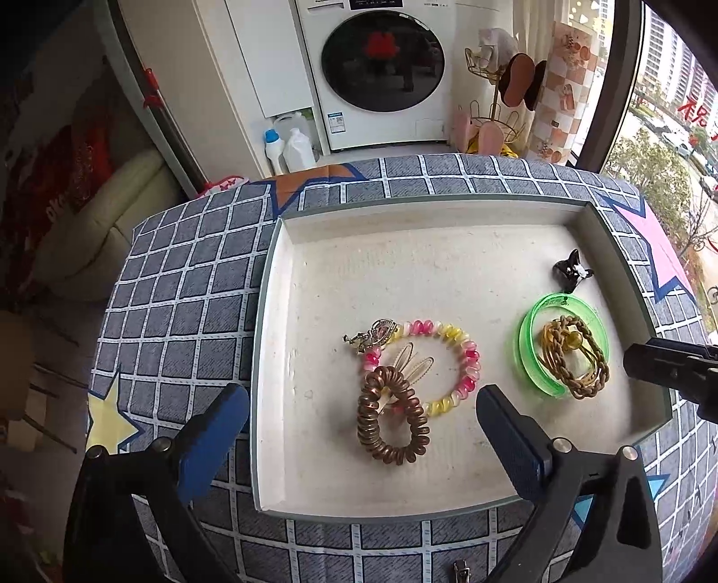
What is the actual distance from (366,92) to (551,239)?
110.2 centimetres

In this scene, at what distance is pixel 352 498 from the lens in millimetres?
139

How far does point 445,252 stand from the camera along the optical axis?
0.211 meters

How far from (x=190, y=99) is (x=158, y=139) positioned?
26.1 centimetres

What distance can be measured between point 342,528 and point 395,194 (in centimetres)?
27.6

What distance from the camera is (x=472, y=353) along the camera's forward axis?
0.535 feet

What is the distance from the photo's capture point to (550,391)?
143 mm

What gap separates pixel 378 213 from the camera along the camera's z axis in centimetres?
21.0

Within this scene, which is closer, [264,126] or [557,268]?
[557,268]

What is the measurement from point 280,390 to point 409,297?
11.1 cm

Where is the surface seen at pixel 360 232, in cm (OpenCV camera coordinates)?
(-0.2, -6.2, 22.6)

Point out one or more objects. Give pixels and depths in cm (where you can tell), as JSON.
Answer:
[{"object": "white tray", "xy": [269, 359], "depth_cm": 16.9}, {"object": "beaded bracelet", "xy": [453, 359]}, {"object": "hair clips", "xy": [428, 365], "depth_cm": 17.0}]

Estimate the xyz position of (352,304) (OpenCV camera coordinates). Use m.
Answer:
(-0.007, -0.001, 0.200)

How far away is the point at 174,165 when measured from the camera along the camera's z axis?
33.19 inches

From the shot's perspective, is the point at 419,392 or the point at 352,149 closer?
the point at 419,392

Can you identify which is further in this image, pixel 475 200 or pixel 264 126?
pixel 264 126

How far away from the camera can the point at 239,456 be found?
0.159m

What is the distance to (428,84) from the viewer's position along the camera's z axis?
2.813 feet
